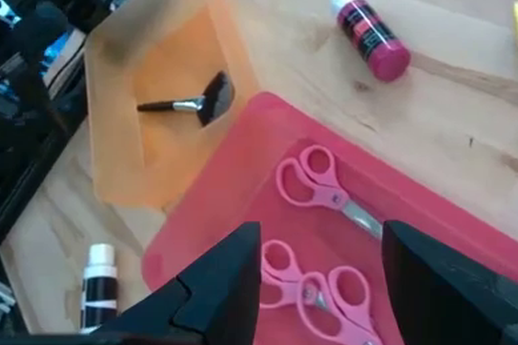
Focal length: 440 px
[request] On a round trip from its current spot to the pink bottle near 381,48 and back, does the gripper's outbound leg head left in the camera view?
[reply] No
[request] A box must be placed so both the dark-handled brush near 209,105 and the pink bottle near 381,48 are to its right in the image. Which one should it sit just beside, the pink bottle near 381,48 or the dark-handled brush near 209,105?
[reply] The dark-handled brush
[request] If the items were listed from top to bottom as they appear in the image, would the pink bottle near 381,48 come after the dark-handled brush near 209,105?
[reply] No
